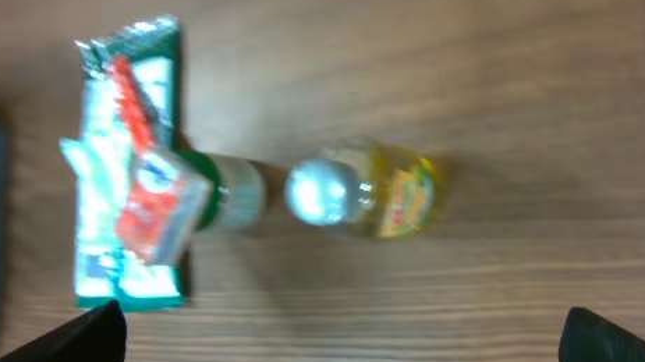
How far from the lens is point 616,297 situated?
28.9cm

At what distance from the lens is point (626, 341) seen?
0.07 metres

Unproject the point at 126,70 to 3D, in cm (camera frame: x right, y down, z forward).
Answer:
(-20.5, -11.6, 47.5)

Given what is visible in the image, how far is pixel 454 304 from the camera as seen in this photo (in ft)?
1.10

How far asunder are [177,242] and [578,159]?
0.29 meters

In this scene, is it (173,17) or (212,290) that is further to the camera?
(173,17)

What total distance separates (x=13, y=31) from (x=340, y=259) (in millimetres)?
560

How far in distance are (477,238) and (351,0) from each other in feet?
0.74

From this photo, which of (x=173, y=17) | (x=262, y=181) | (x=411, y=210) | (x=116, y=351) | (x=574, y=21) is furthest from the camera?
(x=173, y=17)

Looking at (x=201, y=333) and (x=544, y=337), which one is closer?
(x=544, y=337)

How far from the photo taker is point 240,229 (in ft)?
1.40

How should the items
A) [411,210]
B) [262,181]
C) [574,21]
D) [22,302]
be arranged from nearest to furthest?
[411,210]
[574,21]
[262,181]
[22,302]

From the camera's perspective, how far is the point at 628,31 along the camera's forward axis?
29.0 cm

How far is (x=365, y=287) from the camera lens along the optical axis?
36.9cm

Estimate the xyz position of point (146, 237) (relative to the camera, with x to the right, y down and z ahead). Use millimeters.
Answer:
(-123, 39, 323)

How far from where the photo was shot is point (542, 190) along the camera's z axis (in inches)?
12.25

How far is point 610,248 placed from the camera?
291 mm

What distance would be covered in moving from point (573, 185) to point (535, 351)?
0.386ft

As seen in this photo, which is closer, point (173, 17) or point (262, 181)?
point (262, 181)

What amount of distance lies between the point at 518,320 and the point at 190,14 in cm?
41.9

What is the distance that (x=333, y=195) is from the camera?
20.3 centimetres

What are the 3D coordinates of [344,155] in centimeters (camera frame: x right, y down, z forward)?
(1.2, -1.4, 24.3)

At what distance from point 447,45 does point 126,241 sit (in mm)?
283
